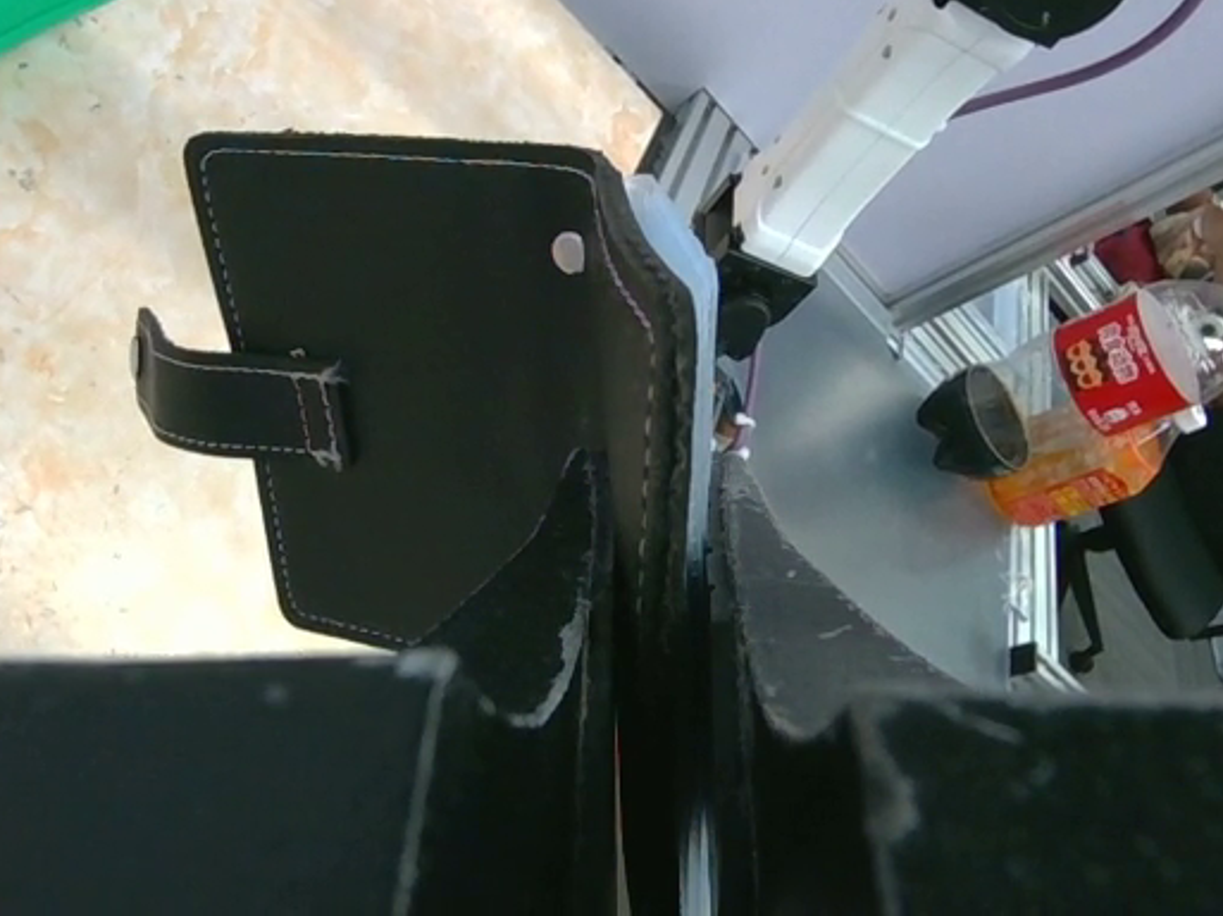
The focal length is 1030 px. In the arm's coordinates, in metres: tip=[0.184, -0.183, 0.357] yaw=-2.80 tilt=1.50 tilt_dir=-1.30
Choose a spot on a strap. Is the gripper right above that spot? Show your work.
Strap: at (232, 404)
Spot straight below the gripper: (26, 812)
Error right in the picture: about -0.039 m (as if seen from straight overhead; perspective puts the point's pixel right of the landing spot)
Error up in the picture: about 0.034 m
Picture right, in the arm's axes = (cos(yaw), sin(yaw)) = (cos(-2.80), sin(-2.80)) = (-0.942, -0.335)
Picture up, in the arm's axes = (-sin(yaw), cos(yaw)) = (0.335, -0.942)
Move = error right * picture right + error up * picture up = -0.039 * (-0.942, -0.335) + 0.034 * (0.335, -0.942) = (0.048, -0.019) m
New position = tip + move = (0.184, -0.183) + (0.048, -0.019) = (0.232, -0.202) m
Distance to move = sqrt(0.048^2 + (-0.019)^2) = 0.052 m
Lined up (within 0.02 m)? 0.052 >= 0.02, so no
